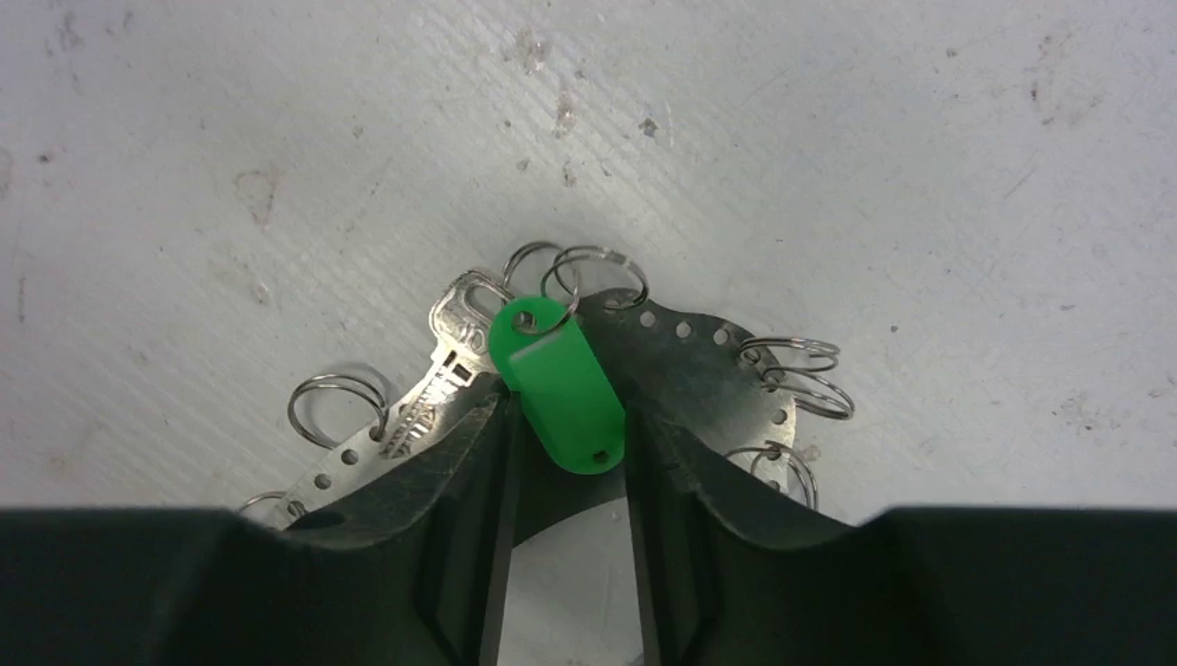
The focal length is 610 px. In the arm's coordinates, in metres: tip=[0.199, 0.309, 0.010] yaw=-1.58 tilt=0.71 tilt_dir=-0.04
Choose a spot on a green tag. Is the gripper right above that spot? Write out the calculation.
Green tag: at (550, 368)
Where the gripper would land: (571, 405)
Error right in the image ≈ -0.005 m
Error up in the image ≈ 0.011 m
Image right, in the arm's axes = (cos(yaw), sin(yaw)) = (cos(-1.58), sin(-1.58)) = (-0.009, -1.000)
Image up, in the arm's axes = (-sin(yaw), cos(yaw)) = (1.000, -0.009)
Move = error right · image right + error up · image up = -0.005 · (-0.009, -1.000) + 0.011 · (1.000, -0.009) = (0.011, 0.005) m
Goal = tip + move = (0.199, 0.309) + (0.011, 0.005) = (0.210, 0.314) m
Distance to move = √(0.011² + 0.005²) = 0.012 m
Lined up (within 0.02 m)? 0.012 < 0.02, so yes
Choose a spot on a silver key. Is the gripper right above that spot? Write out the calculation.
Silver key: at (443, 396)
Where the gripper would land: (571, 405)
Error right in the image ≈ -0.032 m
Error up in the image ≈ 0.001 m
Image right, in the arm's axes = (cos(yaw), sin(yaw)) = (cos(-1.58), sin(-1.58)) = (-0.009, -1.000)
Image up, in the arm's axes = (-sin(yaw), cos(yaw)) = (1.000, -0.009)
Move = error right · image right + error up · image up = -0.032 · (-0.009, -1.000) + 0.001 · (1.000, -0.009) = (0.001, 0.032) m
Goal = tip + move = (0.199, 0.309) + (0.001, 0.032) = (0.200, 0.341) m
Distance to move = √(0.001² + 0.032²) = 0.032 m
Lined up (within 0.02 m)? 0.032 ≥ 0.02, so no
